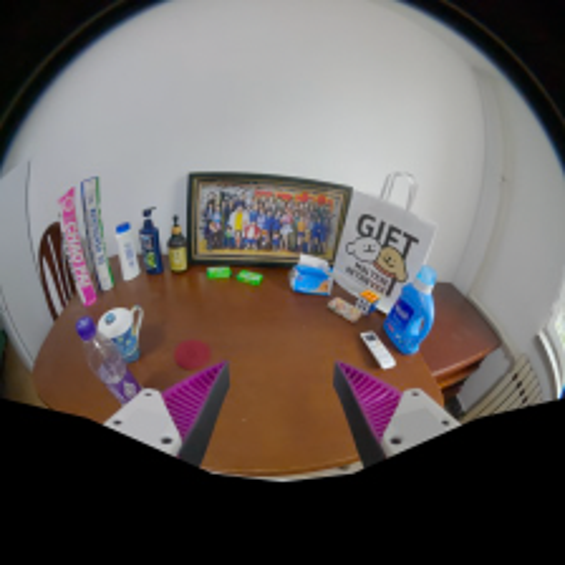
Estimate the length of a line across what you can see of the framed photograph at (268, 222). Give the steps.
Real size ~ 32.0 cm
Edge pixels: (267, 263), (270, 177)
Size in the image = sqrt((270 - 267)**2 + (263 - 177)**2) = 86 px
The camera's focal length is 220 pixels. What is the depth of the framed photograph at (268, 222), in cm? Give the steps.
Distance = focal length * real size / size in the image = 220 * 32.0 / 86 = 81.9 cm
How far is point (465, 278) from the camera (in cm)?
102.3
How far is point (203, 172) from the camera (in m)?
0.65
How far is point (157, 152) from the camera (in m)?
0.61
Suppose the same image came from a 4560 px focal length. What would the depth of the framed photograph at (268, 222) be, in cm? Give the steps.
Distance = focal length * real size / size in the image = 4560 * 32.0 / 86 = 1696.7 cm
